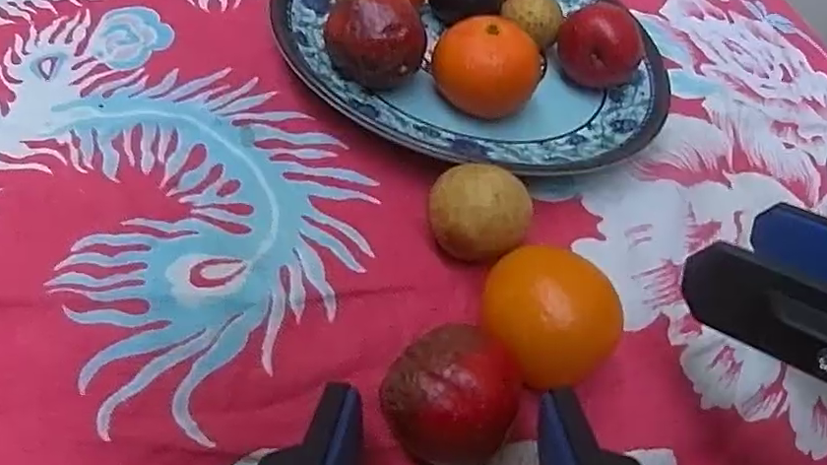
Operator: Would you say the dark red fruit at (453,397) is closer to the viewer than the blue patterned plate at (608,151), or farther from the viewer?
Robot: Closer.
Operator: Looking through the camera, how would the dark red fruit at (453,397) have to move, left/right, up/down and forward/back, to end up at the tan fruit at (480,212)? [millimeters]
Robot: 7 millimetres right, then 38 millimetres up, then 33 millimetres forward.
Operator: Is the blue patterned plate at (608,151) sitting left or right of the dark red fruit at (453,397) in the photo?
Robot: Right.
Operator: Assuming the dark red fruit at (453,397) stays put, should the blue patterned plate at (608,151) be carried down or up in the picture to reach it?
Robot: Down.
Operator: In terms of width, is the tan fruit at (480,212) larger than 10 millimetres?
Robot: Yes.
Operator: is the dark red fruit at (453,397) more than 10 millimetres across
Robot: Yes.
